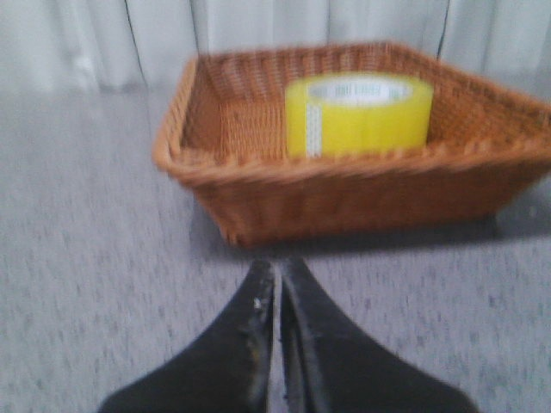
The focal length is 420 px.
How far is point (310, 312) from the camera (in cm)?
8.2
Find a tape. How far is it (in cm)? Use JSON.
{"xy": [359, 114], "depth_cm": 27.9}
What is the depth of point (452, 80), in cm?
35.1
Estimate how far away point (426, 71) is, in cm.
39.1
